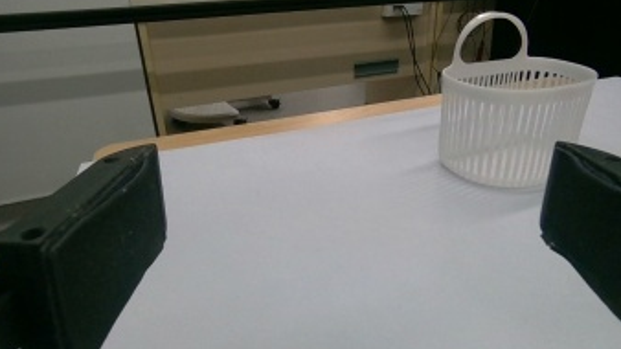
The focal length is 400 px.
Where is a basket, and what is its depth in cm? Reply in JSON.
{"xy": [515, 101], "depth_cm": 31.3}
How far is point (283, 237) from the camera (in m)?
0.300
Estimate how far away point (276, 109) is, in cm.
229.3
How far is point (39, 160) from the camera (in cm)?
135.2
